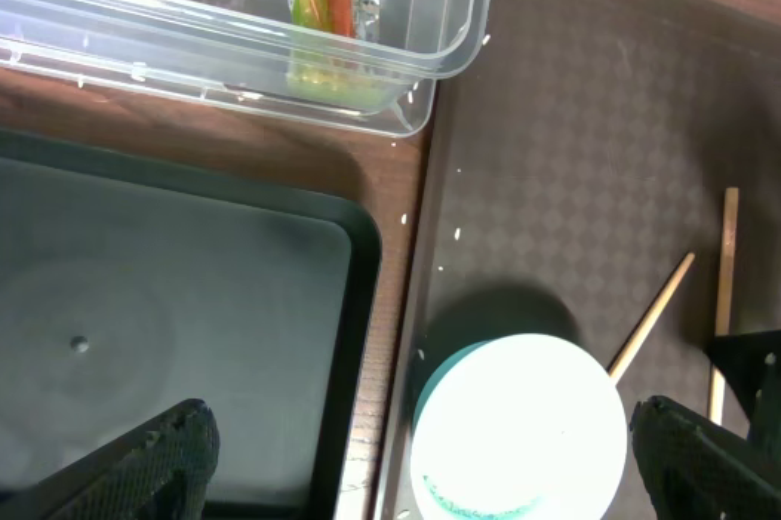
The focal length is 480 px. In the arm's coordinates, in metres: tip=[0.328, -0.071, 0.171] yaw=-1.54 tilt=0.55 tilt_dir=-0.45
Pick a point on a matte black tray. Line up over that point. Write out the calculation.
Matte black tray: at (636, 100)
Where the gripper would land: (331, 322)
Offset right in the picture ~ 0.194 m
Offset up in the picture ~ 0.142 m
Picture right, in the arm's axes = (cos(yaw), sin(yaw)) = (cos(-1.54), sin(-1.54)) = (0.031, -1.000)
Picture up, in the arm's axes = (-sin(yaw), cos(yaw)) = (1.000, 0.031)
Move = offset right * picture right + offset up * picture up = 0.194 * (0.031, -1.000) + 0.142 * (1.000, 0.031) = (0.148, -0.190) m
Target = tip + move = (0.328, -0.071) + (0.148, -0.190) = (0.476, -0.261) m
Distance to move = sqrt(0.148**2 + (-0.190)**2) = 0.241 m
Lined up to begin with (within 0.02 m)? 0.241 >= 0.02, so no
